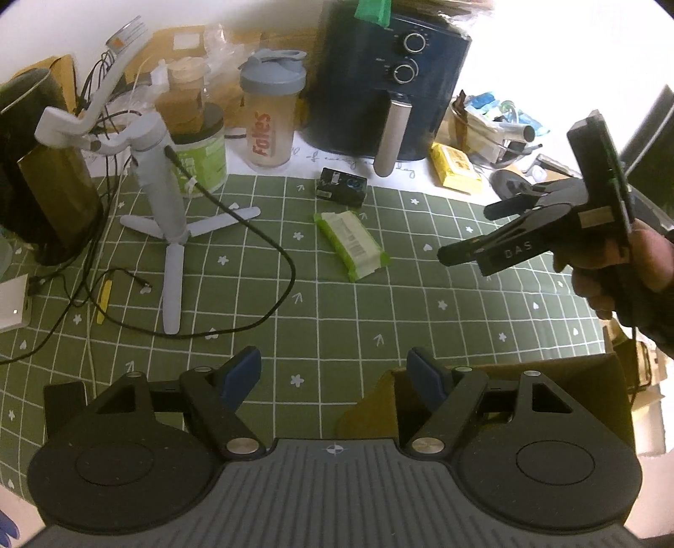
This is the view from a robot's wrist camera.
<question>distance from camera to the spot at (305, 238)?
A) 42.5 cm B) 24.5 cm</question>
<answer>A)</answer>
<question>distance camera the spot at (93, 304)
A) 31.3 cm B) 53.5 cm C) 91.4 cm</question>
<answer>A)</answer>
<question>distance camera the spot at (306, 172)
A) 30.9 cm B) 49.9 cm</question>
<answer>B)</answer>
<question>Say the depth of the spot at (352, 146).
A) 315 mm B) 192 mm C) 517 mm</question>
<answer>C)</answer>
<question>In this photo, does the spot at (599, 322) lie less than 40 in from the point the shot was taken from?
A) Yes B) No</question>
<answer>A)</answer>
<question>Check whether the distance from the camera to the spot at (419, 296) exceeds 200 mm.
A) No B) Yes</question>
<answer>B)</answer>
